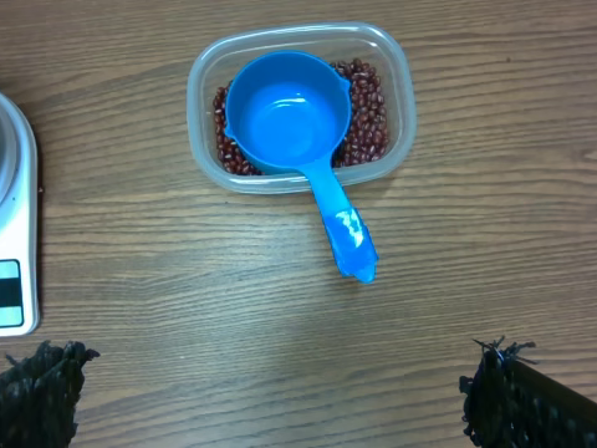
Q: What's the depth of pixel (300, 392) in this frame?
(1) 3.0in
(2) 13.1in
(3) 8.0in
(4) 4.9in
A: (2) 13.1in
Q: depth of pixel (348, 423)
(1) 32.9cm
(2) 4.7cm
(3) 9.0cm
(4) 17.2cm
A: (1) 32.9cm
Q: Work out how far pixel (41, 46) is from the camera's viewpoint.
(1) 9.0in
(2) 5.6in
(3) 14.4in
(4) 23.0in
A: (3) 14.4in
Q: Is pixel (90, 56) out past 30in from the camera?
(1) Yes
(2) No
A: (2) No
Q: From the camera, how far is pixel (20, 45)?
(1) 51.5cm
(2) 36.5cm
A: (2) 36.5cm
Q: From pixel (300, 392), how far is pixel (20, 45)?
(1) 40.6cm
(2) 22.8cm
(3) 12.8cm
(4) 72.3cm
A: (1) 40.6cm
